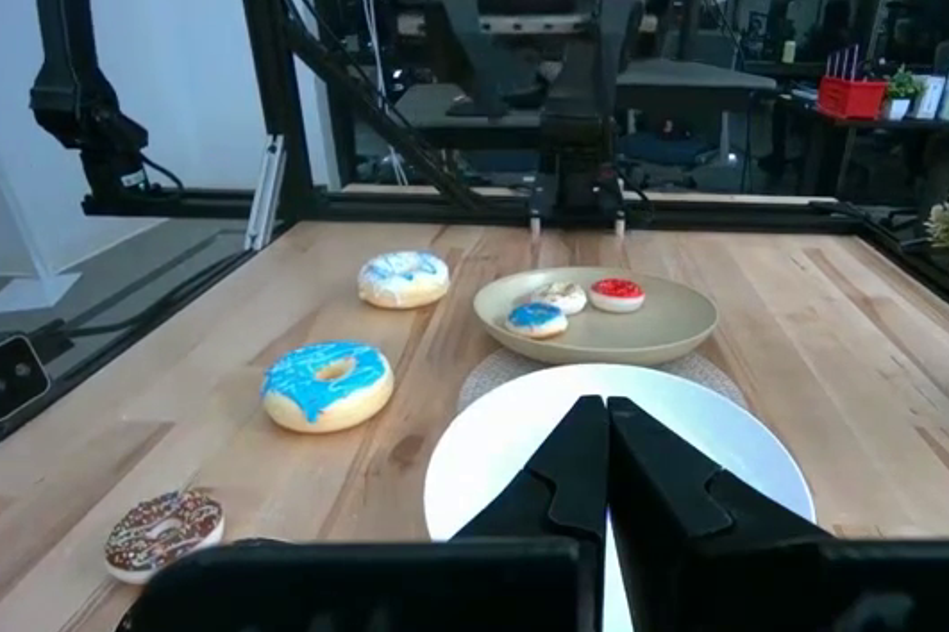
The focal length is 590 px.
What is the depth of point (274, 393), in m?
0.362
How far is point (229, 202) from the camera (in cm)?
77.0
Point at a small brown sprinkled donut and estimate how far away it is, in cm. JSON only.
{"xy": [174, 525], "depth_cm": 28.0}
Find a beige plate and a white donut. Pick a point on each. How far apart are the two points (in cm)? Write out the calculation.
Beige plate: pixel (649, 332), depth ≈ 47.5 cm
White donut: pixel (404, 279), depth ≈ 52.5 cm
Difference across the image ≈ 21.7 cm
Depth difference = 52.5 - 47.5 = 5.0 cm
Total distance = √(difference across the image² + depth difference²) = √(21.7² + 5.0²) = 22.3 cm
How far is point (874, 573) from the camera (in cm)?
3.6
